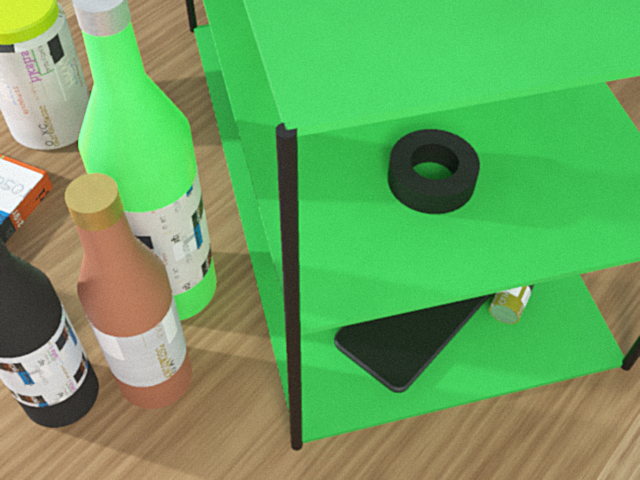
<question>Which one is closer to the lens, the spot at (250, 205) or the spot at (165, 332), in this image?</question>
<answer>the spot at (165, 332)</answer>
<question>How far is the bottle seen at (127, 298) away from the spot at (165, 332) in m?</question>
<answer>0.057 m</answer>
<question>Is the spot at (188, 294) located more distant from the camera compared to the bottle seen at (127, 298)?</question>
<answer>yes</answer>
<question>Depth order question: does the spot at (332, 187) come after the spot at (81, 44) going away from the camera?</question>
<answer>no</answer>
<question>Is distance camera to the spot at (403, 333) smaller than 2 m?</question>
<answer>yes</answer>
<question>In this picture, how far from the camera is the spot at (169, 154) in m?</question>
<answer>0.518 m</answer>
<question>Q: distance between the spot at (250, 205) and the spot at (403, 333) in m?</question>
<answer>0.195 m</answer>
